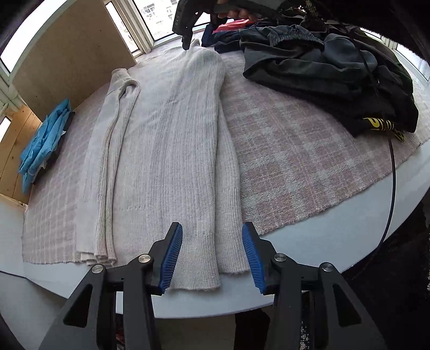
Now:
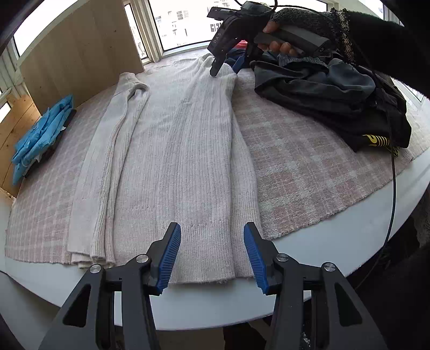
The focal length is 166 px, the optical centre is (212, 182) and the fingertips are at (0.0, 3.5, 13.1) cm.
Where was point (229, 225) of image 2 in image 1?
[211, 224]
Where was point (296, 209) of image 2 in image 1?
[282, 204]
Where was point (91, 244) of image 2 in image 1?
[94, 244]
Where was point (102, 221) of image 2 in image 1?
[102, 223]
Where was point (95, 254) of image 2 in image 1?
[98, 253]
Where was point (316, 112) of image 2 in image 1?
[310, 94]
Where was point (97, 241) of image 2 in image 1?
[99, 241]
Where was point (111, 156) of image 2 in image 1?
[106, 159]
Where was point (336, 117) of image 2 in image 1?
[333, 99]
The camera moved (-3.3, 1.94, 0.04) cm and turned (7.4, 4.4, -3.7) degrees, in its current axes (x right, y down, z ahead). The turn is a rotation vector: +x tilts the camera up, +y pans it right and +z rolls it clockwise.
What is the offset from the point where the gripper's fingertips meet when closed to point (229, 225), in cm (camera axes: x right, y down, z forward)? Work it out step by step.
Match in image 1: (211, 224)
Lens distortion: small
Corrected for the turn = (211, 224) rotated by (-7.4, -4.4, 3.7) degrees = (194, 247)
Shift in x = 194 − 229 = -35 px
Pixels from centre = 194 − 212 = -18 px
Depth = (focal length × move right − pixels from centre × move ahead) ÷ shift = (166 × (-3.3) − (-18) × 0.04) ÷ (-35) = (-547.8 − (-0.72)) ÷ (-35) = -547.08 ÷ (-35) = 15.6 cm
Right of the camera = (x − centre x) × depth ÷ focal length = (229 − 212) × 15.6 ÷ 166 = 1.6 cm
Down from the camera = (y − centre y) × depth ÷ focal length = (225 − 182) × 15.6 ÷ 166 = 4.0 cm
From the fingertips = (right, down, depth) − fingertips = (1.6, 4.0, 15.6) − (0.0, 3.5, 13.1) = (1.6, 0.5, 2.5) cm
Between the fingers? no
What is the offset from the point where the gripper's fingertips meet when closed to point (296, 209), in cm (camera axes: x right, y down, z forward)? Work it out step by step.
Match in image 1: (282, 204)
Lens distortion: too large to triangulate
Estimated depth ≈ 16.4 cm
Right of the camera ≈ 9.2 cm
Down from the camera ≈ 2.9 cm
From the fingertips = (right, down, depth) − fingertips = (9.2, 2.9, 16.4) − (0.0, 3.5, 13.1) = (9.2, -0.6, 3.3) cm
Between the fingers? no
